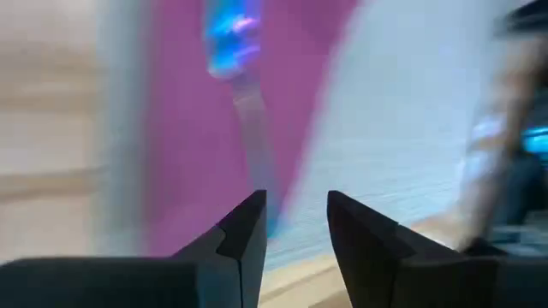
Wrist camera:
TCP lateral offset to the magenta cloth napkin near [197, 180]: left: 63 millimeters
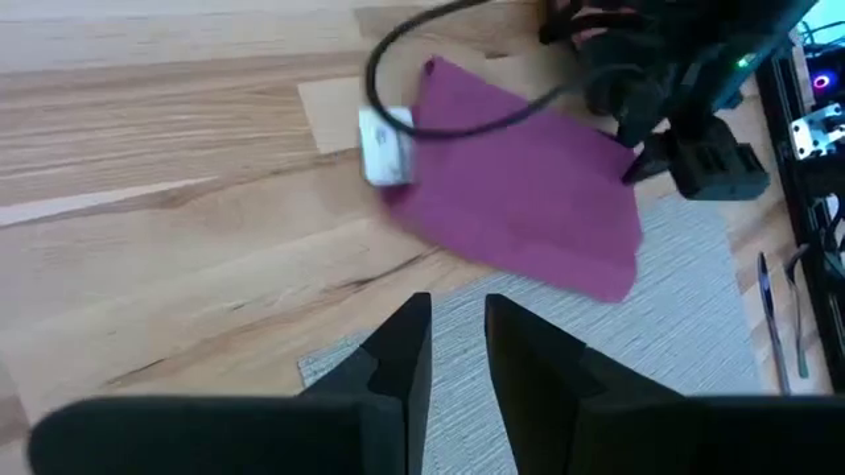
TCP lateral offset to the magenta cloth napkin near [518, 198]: right: 60 millimeters
